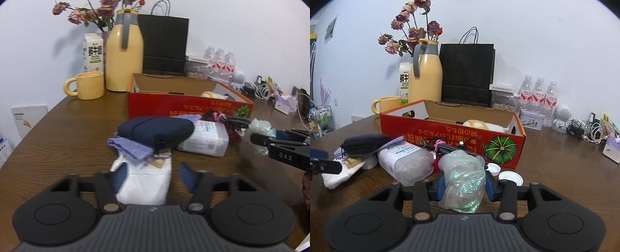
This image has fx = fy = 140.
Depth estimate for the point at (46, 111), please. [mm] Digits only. 759
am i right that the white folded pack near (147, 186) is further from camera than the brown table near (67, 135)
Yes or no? no
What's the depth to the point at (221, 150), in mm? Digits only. 223
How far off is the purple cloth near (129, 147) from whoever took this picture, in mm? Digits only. 187
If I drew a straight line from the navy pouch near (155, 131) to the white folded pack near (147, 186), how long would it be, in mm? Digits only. 68
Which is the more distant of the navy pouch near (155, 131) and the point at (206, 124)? point at (206, 124)
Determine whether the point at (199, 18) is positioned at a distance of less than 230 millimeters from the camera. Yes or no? no
